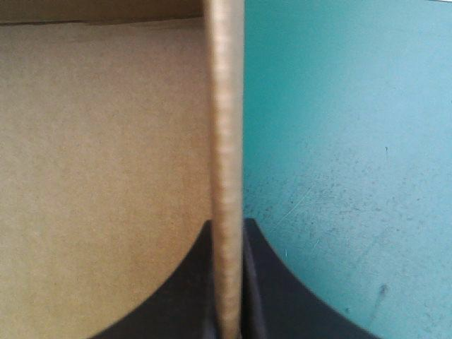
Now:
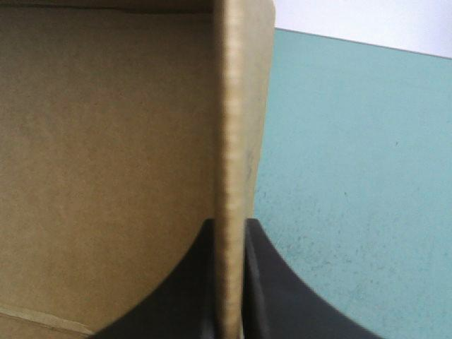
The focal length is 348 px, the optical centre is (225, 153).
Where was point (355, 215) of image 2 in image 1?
[393, 168]
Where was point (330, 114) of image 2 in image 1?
[385, 72]
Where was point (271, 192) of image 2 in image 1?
[312, 143]
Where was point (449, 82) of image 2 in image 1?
out of view
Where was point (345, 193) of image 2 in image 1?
[386, 148]
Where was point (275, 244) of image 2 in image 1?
[308, 188]
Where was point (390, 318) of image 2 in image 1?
[411, 264]
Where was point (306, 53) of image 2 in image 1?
[370, 13]
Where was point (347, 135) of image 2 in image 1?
[399, 93]
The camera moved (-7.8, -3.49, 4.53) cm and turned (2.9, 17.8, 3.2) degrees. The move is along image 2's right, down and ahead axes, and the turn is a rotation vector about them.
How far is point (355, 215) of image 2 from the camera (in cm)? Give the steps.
Match in image 1: (393, 168)
Lens distortion: small
Without the rotation = (393, 168) rotated by (-2.9, -17.8, -3.2) degrees = (275, 178)
Shift in x = 275 - 355 = -80 px
Pixels from centre = 275 - 225 = 50 px
Depth = (focal length · move right - pixels from centre · move ahead) / shift = (348 · (-7.8) - 50 · 4.53) / (-80) = (-2714.4 - 226.5) / (-80) = -2940.9 / (-80) = 36.8 cm
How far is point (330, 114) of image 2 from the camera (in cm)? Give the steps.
Match in image 1: (385, 72)
Lens distortion: small
Without the rotation = (385, 72) rotated by (-2.9, -17.8, -3.2) degrees = (262, 91)
Shift in x = 262 - 330 = -68 px
Pixels from centre = 262 - 225 = 37 px
Depth = (focal length · move right - pixels from centre · move ahead) / shift = (348 · (-7.8) - 37 · 4.53) / (-68) = (-2714.4 - 167.61) / (-68) = -2882.01 / (-68) = 42.4 cm
